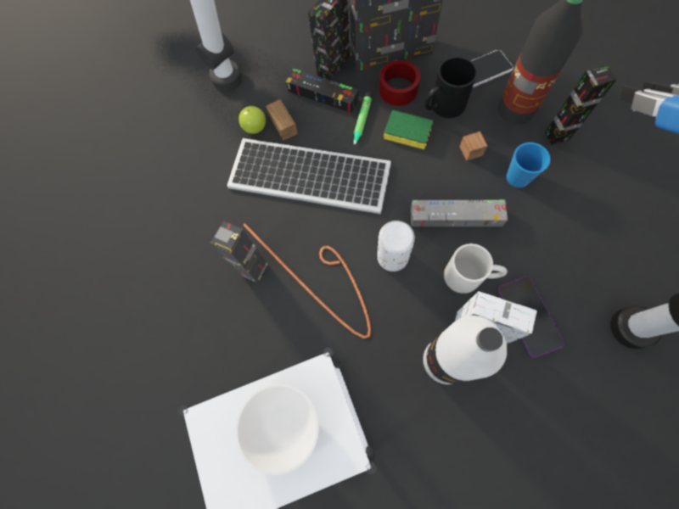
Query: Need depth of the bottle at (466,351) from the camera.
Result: 56.8 centimeters
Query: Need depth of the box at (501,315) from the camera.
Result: 67.7 centimeters
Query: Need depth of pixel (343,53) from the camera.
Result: 104.6 centimeters
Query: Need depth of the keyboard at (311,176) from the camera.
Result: 95.8 centimeters
